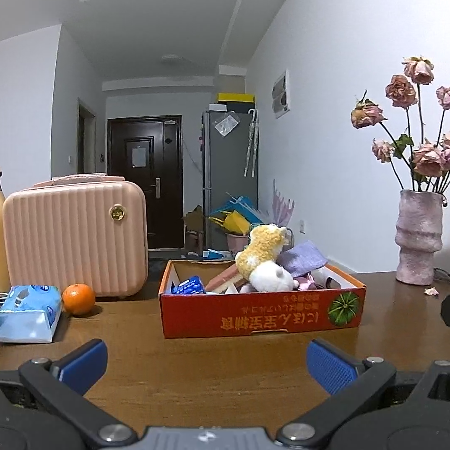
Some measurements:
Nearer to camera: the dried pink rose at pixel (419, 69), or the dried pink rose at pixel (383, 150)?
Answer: the dried pink rose at pixel (419, 69)
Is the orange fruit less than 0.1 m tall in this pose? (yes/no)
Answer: yes
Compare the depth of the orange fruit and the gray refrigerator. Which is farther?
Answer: I think the gray refrigerator.
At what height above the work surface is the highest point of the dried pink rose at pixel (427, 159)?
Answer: It reaches 0.328 m.
